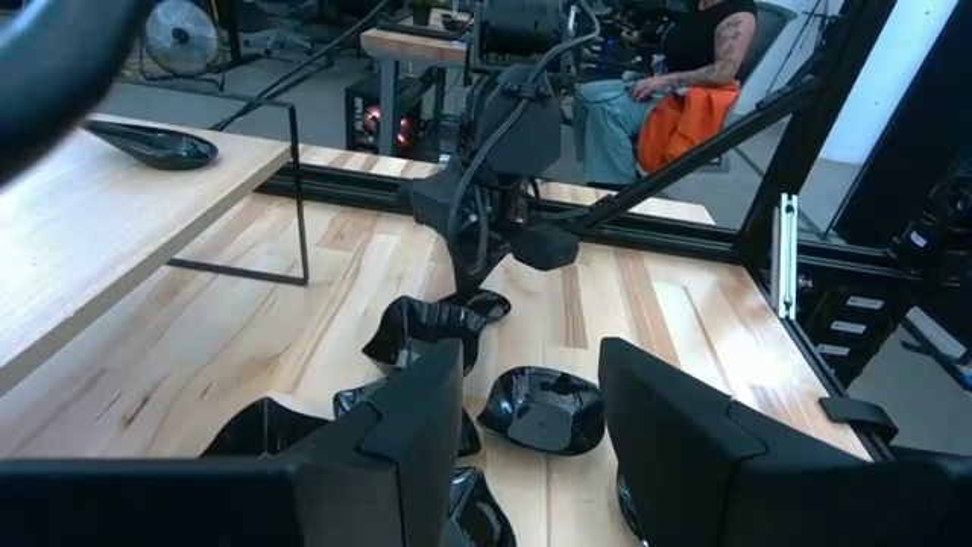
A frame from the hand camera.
distance left right from fingers to the black plate near (544,404)? No need to be exact. Answer: 3 centimetres right
How far should I advance the hand so its fingertips are level with the black plate near (544,404)? No need to be exact. Answer: 23 centimetres
